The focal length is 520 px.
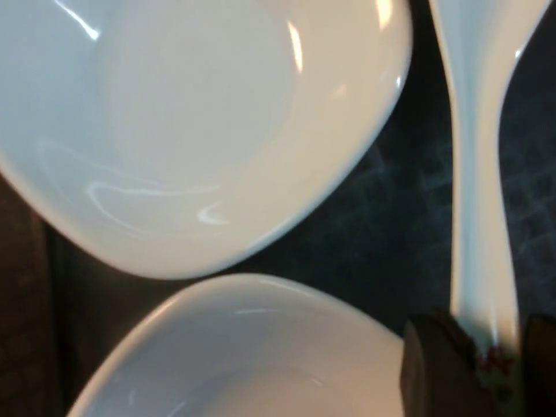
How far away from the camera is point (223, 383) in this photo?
17.3 centimetres

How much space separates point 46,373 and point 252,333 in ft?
0.27

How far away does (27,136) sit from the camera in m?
0.18

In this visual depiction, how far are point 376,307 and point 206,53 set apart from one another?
0.11 m

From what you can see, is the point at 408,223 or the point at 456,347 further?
the point at 408,223

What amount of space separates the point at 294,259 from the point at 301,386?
43mm

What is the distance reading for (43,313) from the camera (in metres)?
0.19

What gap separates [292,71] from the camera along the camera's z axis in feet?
0.62

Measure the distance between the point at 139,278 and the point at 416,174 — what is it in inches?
4.20

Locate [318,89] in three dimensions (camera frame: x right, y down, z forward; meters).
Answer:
(0.014, -0.042, 0.185)

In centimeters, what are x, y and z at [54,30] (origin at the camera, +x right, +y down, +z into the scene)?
(-7.8, -6.2, 18.7)

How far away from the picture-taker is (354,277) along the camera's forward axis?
184 mm

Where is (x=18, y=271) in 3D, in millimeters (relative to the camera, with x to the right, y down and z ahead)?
(-95, 23, 196)

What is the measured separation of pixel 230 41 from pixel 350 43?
4.3 cm

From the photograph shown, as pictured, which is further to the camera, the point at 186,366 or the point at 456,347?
the point at 186,366

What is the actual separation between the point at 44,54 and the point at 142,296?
0.09 meters

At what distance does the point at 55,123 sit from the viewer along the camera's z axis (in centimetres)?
18.3

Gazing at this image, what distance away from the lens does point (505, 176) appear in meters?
0.18

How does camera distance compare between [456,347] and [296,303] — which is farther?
[296,303]

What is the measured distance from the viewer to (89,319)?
0.19 meters

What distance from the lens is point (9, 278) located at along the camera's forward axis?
7.70 inches
